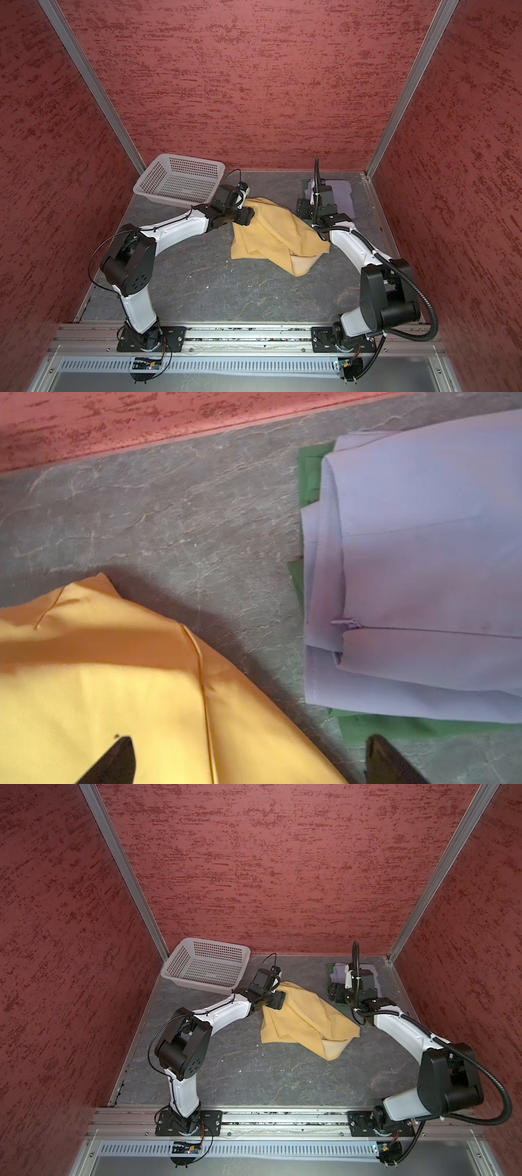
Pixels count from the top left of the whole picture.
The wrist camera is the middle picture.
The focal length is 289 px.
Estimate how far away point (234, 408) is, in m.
0.375
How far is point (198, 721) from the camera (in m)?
0.199
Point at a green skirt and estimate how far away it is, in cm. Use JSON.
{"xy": [395, 727], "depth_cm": 20.7}
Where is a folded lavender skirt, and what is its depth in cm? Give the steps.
Pixel: (485, 563)
Endpoints: (482, 415), (482, 721)
Size in pixels = 721 − 415 = 306 px
Actual size ≈ 20.6 cm
Distance from the camera = focal length × actual size / size in pixels = 289 × 20.6 / 306 = 19.5 cm
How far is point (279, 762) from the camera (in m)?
0.197
